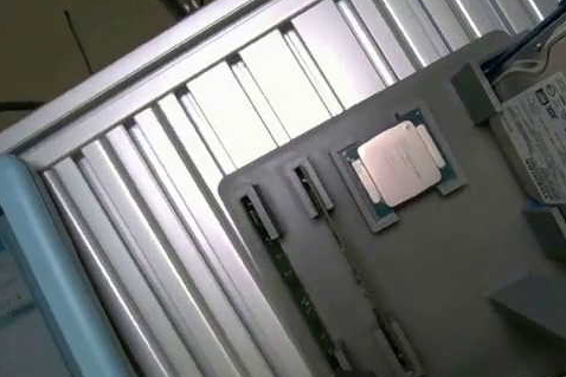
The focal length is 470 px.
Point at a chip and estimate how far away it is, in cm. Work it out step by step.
Position in the image: (402, 163)
Edge pixels: (385, 130), (420, 193)
Size in pixels = sqrt((420 - 385)^2 + (193 - 130)^2) = 72 px
Actual size ≈ 4.3 cm
Distance = focal length * actual size / size in pixels = 470 * 4.3 / 72 = 28.1 cm
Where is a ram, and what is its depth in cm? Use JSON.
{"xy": [296, 286], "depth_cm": 27.9}
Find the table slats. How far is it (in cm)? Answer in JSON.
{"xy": [213, 122], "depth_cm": 30.1}
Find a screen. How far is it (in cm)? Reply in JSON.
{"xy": [11, 312], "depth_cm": 27.1}
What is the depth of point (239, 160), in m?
0.300
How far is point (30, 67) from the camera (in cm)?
117.5
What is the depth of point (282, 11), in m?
0.301
